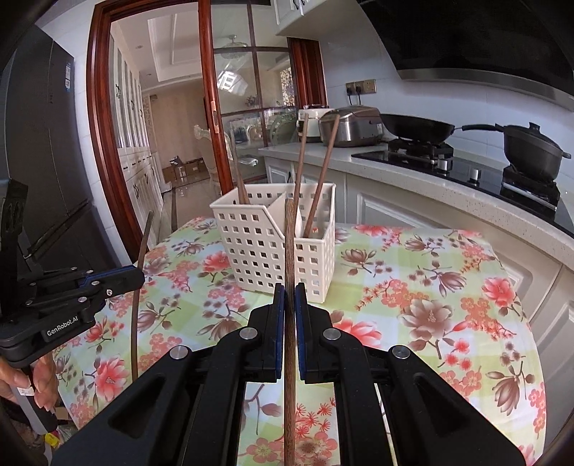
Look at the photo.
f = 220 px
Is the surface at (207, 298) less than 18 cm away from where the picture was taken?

nope

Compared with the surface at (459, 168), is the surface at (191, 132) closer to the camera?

nope

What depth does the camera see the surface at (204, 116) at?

In camera coordinates, the surface at (204, 116) has a depth of 492.9 cm.

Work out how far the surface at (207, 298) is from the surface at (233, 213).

The direct distance between the surface at (207, 298) and the surface at (233, 213) works out to 15.8 cm.

